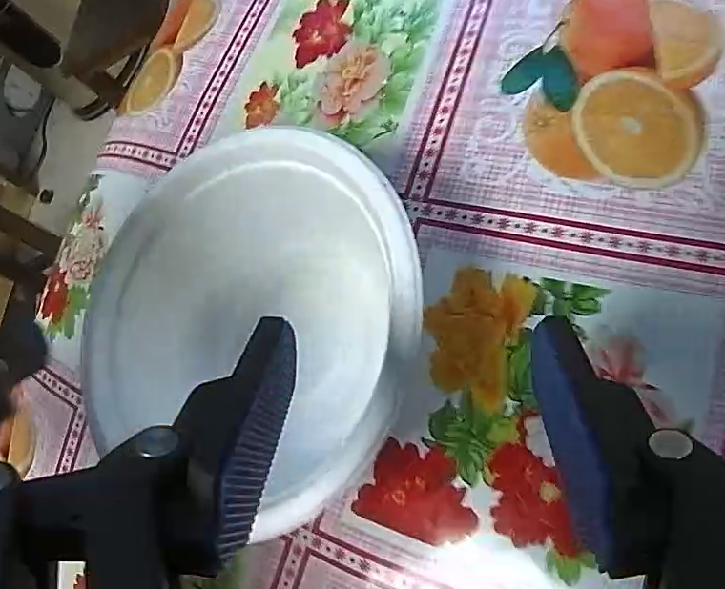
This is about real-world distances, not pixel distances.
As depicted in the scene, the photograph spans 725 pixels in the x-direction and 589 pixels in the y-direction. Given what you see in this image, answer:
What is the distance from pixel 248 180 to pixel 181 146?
8.9cm

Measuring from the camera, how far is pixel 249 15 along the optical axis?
27.5cm

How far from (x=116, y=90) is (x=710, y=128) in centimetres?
121.1

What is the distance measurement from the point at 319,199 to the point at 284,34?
0.123 m

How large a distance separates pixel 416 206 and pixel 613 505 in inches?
5.74

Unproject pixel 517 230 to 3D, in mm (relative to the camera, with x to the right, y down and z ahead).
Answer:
(50, -20, 185)

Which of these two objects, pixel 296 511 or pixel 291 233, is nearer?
pixel 296 511

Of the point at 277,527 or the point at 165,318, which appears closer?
the point at 277,527

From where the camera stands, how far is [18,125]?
1.770m

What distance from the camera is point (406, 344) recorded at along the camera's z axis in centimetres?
14.3

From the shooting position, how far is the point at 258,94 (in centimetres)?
25.8

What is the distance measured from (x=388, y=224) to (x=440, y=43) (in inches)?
4.23

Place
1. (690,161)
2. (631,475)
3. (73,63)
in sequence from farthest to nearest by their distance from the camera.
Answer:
(73,63) > (690,161) > (631,475)

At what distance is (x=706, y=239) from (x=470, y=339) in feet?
0.262

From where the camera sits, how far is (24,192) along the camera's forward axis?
1.777 m

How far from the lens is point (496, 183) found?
19.3 centimetres

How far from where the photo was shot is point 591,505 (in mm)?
80

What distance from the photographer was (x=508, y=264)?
0.602 ft

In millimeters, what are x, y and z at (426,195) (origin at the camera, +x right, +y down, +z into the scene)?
(23, -35, 204)

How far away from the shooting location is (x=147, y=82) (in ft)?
0.958

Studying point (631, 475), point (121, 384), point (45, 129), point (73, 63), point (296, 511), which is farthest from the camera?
point (45, 129)

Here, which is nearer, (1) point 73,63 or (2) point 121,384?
(2) point 121,384

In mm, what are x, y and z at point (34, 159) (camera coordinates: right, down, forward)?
(-1194, -431, 1845)
